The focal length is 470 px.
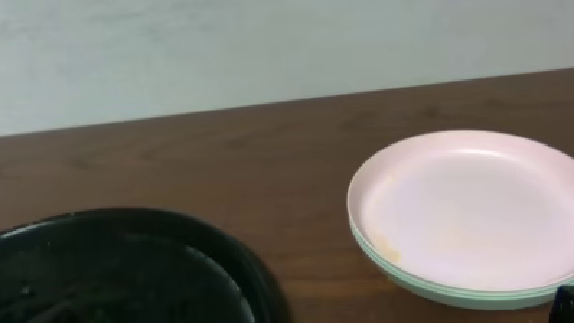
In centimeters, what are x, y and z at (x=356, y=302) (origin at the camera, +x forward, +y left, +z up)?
(31.1, -4.7, -9.4)

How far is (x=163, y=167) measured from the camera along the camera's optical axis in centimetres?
51.8

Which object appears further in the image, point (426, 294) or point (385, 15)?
point (385, 15)

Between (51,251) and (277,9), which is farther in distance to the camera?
(277,9)

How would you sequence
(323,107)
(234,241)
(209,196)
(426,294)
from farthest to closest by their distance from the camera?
(323,107) → (209,196) → (234,241) → (426,294)

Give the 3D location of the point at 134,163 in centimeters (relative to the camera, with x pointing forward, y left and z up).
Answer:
(53.9, 17.2, -0.3)

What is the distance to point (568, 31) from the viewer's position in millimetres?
543

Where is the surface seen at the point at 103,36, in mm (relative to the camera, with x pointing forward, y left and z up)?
(591, 229, 155)

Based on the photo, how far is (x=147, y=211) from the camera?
1.363ft

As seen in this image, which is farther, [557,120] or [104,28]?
[104,28]

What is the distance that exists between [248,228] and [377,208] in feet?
0.364

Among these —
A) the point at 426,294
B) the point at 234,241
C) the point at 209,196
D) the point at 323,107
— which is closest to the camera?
the point at 426,294

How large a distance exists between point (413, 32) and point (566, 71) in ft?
0.641

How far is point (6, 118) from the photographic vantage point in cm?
66.4

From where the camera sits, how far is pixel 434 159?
1.317 ft

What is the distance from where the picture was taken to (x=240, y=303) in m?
0.322

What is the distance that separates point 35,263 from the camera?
397 millimetres

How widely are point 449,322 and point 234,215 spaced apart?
0.207 m

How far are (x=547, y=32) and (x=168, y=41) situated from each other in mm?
461

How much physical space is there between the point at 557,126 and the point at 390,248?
251 mm

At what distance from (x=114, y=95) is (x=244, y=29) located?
20.2cm

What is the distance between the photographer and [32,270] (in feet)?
1.285

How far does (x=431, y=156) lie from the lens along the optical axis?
1.320 feet
